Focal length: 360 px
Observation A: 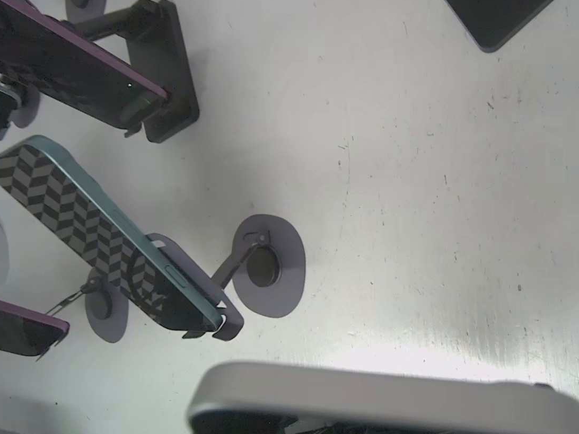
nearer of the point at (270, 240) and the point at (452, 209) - The point at (452, 209)
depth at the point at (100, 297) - 470 mm
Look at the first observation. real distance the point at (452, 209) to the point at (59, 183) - 223 mm
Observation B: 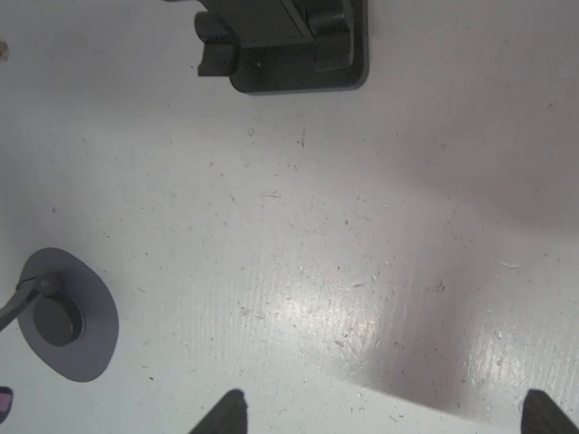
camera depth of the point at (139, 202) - 238 mm
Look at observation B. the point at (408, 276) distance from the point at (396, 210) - 32 mm
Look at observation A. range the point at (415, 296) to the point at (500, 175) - 97 mm
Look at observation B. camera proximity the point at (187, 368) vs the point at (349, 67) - The point at (349, 67)
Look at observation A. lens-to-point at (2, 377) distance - 652 mm
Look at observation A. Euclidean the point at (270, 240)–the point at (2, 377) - 557 mm
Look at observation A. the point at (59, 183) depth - 219 mm
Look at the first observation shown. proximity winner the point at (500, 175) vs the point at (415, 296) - The point at (500, 175)
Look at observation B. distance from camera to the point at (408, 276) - 168 mm
